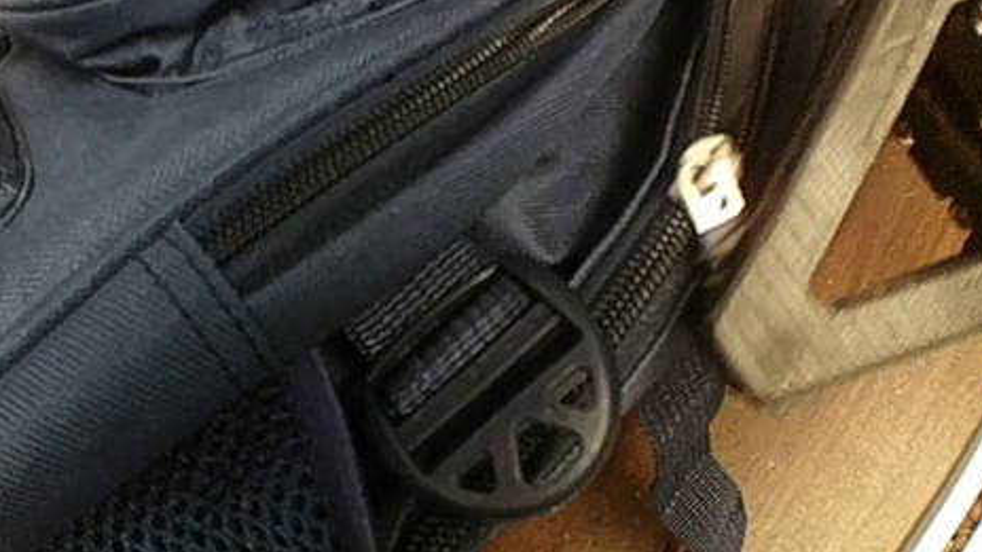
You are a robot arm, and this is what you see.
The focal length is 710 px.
Query: Planning a pinch grasp on the black buckle at x=517, y=432: how wide is it?
A: 3.2 cm
B: 1.6 cm
Result: A
